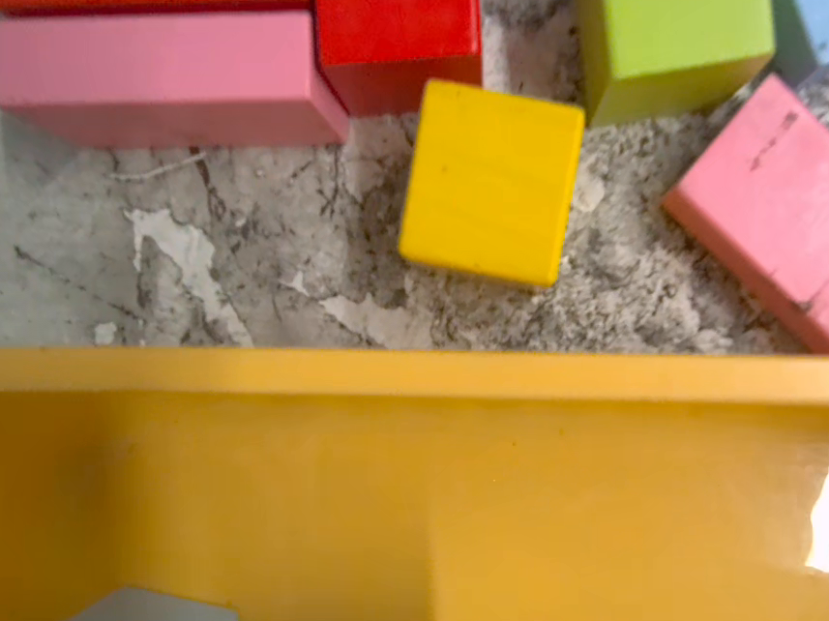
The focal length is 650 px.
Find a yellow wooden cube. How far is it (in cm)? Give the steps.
Location: (498, 144)
Opposite edges: (412, 168), (570, 199)
Size in the image = √((570 - 412)² + (199 - 168)²) = 161 px
True size ≈ 2.8 cm
Depth = focal length · true size / size in the image = 650 · 2.8 / 161 = 11.3 cm
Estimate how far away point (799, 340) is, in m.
0.14
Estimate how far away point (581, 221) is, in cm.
14.3
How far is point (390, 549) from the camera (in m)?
0.15
